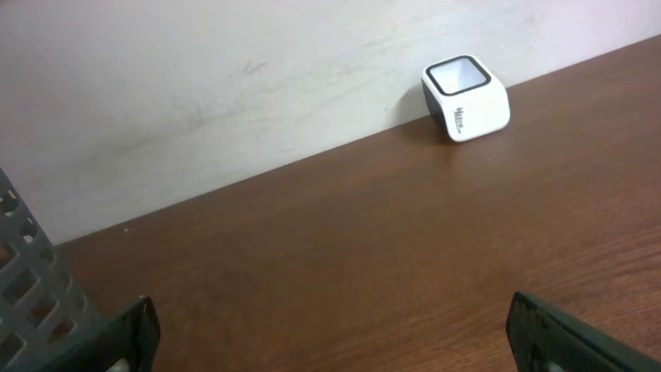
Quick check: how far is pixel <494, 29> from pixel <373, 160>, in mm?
301 millimetres.
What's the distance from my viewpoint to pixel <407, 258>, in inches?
13.8 inches.
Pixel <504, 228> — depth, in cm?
34.3 centimetres.
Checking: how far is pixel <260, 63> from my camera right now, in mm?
568 millimetres.
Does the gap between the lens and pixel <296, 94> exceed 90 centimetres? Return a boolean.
False
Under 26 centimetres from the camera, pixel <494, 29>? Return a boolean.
False
